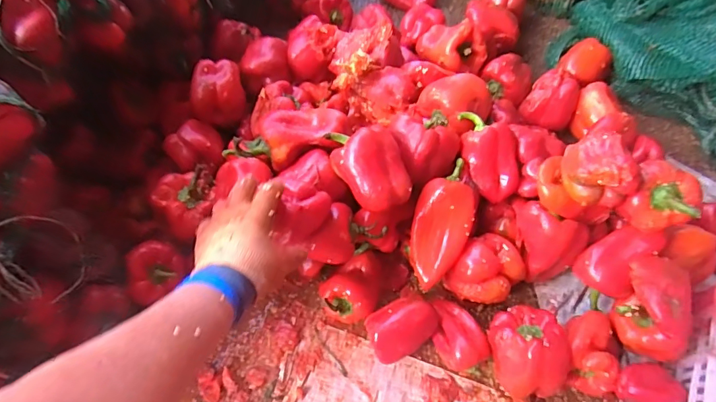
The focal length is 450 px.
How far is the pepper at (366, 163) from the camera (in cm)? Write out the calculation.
Opposite edges: (354, 132), (402, 204)
Actual span ~ 11.9 cm
Span in pixels = sqrt((402 - 354)**2 + (204 - 132)**2) = 87 px
Depth = focal length * actual span / span in pixels = 450 * 11.9 / 87 = 61.6 cm
